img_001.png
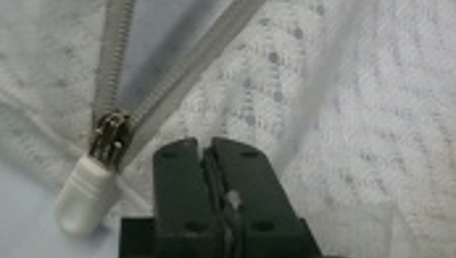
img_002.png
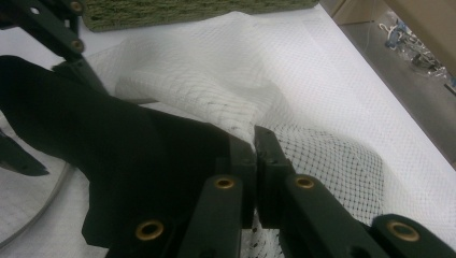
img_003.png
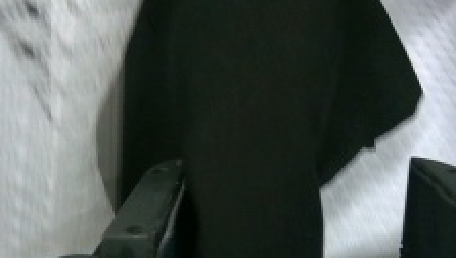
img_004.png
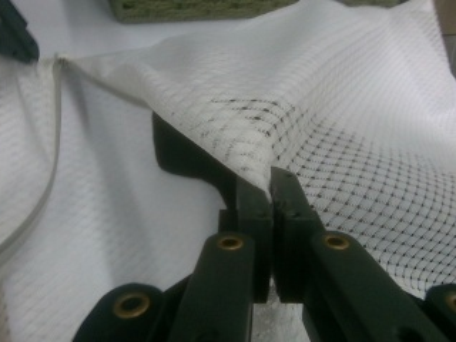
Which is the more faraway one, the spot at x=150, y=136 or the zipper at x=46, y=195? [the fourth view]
the spot at x=150, y=136

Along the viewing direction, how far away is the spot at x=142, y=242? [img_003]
74 mm

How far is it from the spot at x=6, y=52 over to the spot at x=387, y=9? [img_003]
156 mm

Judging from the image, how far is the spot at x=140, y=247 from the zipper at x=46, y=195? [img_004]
68 mm

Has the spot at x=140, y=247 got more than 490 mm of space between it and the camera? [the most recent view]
no

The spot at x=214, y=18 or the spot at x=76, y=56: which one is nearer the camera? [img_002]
the spot at x=76, y=56

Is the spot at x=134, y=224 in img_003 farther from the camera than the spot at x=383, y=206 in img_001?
no

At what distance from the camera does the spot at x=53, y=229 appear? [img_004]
192 mm

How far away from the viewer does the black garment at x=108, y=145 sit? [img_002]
122 mm

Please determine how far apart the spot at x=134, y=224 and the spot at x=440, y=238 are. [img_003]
57 mm

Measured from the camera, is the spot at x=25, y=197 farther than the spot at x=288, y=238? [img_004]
yes

